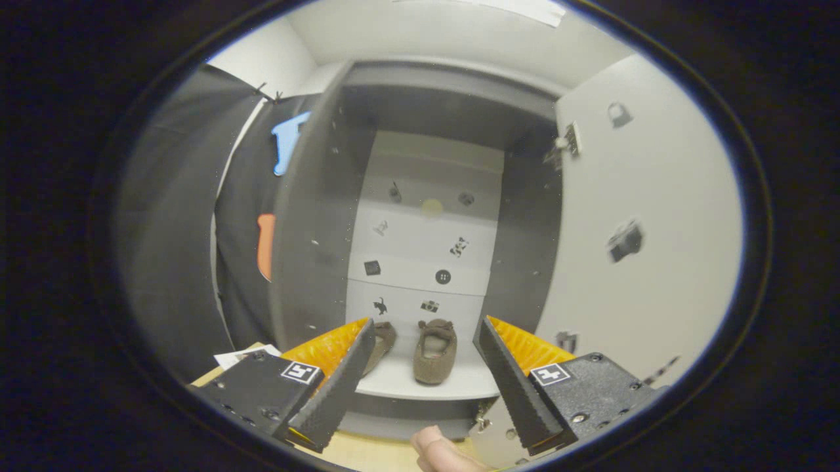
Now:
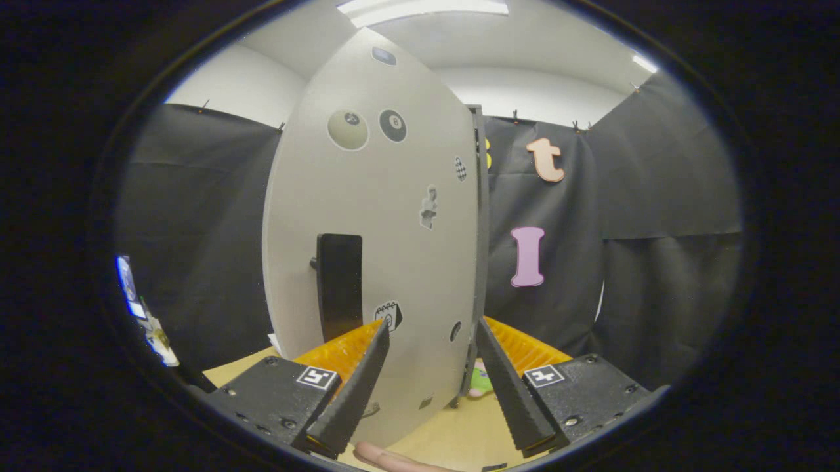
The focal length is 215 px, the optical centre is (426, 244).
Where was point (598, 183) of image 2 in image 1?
hidden
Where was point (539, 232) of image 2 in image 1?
hidden
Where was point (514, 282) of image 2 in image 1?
hidden
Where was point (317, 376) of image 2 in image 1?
on the gripper
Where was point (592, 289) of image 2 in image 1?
hidden
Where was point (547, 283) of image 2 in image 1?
hidden
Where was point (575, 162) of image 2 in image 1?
hidden
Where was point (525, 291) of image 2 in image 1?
hidden
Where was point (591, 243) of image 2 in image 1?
hidden
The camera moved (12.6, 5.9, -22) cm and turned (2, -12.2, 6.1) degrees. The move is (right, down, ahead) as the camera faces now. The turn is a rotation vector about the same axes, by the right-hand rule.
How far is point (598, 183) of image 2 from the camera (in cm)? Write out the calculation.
Same point in image 1: hidden, so can't triangulate
Estimated depth ≈ 77.9 cm
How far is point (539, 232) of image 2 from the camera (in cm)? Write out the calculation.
Same point in image 1: hidden, so can't triangulate
Estimated depth ≈ 82.7 cm
